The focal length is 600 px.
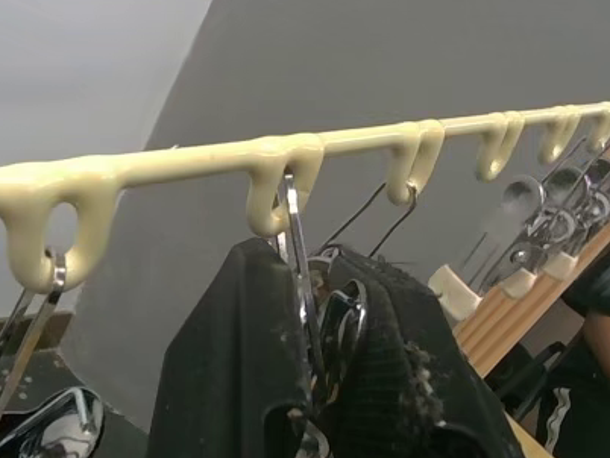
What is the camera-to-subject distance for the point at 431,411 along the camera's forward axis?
66 mm

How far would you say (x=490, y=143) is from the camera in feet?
0.50

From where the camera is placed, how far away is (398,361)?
0.07 m

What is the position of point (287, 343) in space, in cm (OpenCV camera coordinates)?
(-0.2, 1.3, 6.9)

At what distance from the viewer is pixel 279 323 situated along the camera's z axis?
71 mm

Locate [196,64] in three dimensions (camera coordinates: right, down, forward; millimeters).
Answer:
(-170, -255, 919)

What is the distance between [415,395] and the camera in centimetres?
6.7

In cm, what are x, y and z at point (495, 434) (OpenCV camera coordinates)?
(2.1, 2.3, 6.7)

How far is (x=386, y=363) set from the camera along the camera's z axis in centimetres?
7.2

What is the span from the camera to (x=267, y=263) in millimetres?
82

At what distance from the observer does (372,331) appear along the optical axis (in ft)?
0.25

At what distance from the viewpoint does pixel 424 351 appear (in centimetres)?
7.2

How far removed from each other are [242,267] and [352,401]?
2.3 centimetres
